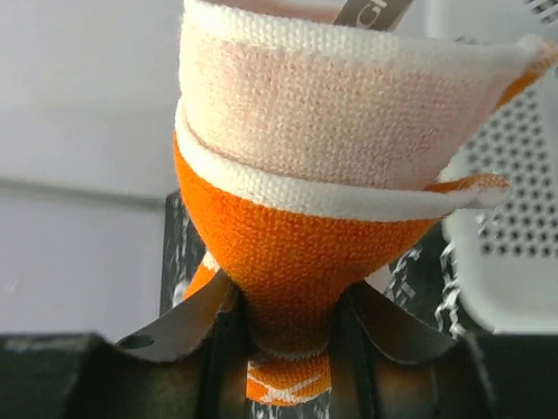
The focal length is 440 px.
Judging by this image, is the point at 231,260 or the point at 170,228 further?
the point at 170,228

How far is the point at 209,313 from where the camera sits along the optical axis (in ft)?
0.294

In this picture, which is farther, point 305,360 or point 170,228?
point 170,228

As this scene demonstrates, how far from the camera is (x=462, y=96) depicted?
79 mm

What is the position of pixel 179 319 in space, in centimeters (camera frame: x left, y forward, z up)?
(1.9, 8.7, -2.1)

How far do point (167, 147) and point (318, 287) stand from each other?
0.650 meters

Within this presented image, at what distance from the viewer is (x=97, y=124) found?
61.3 centimetres

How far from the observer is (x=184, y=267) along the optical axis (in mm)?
873

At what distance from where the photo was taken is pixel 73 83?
1.631 feet

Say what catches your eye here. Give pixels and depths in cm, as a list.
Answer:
- rolled orange-and-white terry towel (312,149): 8.6 cm

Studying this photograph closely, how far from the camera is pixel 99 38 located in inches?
16.13

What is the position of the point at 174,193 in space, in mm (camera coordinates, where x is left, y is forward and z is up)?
(229, 974, 35)

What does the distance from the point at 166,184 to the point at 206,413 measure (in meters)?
0.909

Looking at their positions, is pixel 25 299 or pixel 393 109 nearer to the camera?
pixel 393 109

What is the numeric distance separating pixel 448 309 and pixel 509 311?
0.481 ft

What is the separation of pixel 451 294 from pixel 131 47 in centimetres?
38.3

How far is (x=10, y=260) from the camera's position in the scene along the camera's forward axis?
0.845 metres

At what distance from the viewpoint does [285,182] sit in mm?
88
